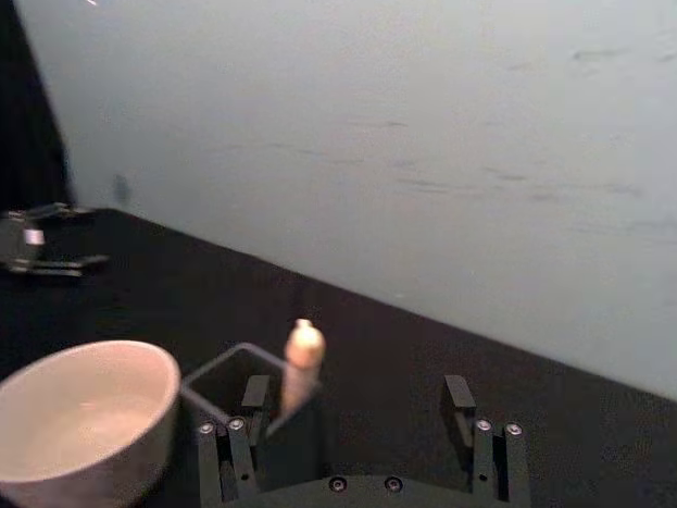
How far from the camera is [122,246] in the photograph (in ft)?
2.35

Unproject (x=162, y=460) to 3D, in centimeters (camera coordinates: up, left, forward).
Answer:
(-14.9, 12.7, 30.5)

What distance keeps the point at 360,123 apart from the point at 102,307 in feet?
1.30

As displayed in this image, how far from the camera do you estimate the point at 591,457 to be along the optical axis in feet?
1.09

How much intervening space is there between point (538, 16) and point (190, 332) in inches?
18.19

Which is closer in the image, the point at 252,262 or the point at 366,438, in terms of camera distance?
the point at 366,438

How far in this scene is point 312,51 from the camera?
485 millimetres

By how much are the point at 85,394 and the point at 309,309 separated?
0.25 metres

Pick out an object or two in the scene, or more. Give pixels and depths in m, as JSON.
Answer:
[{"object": "spoon", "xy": [300, 364], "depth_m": 0.213}, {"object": "cup", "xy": [84, 421], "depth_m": 0.343}]

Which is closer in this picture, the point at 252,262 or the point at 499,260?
the point at 499,260

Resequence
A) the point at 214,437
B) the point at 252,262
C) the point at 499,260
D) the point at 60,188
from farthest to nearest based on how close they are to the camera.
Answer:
the point at 60,188, the point at 252,262, the point at 499,260, the point at 214,437

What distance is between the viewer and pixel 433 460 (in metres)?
0.34

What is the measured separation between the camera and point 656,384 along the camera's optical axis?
0.40 m

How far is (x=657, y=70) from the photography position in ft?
1.03

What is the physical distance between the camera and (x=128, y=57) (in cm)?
68.7

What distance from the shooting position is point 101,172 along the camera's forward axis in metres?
0.88

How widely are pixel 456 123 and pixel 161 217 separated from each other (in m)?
0.60

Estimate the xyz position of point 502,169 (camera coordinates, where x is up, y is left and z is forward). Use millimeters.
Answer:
(81, -157, 408)
